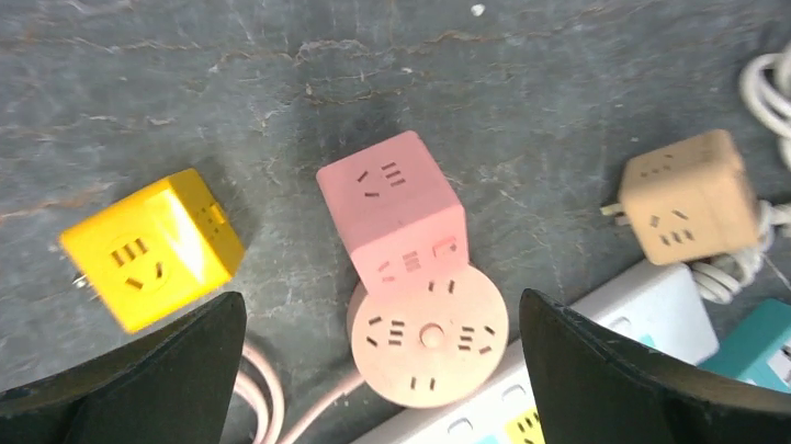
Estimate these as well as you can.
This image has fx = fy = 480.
Moving from the yellow cube socket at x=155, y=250 to the beige cube adapter, does the horizontal pixel coordinate increase? yes
Would it be false to say the yellow cube socket is to the right of the pink cube plug from the camera's view? yes
Suppose the robot spins its wrist half a turn around the camera's viewing axis. Would the beige cube adapter then appear right or left of the pink cube plug? left
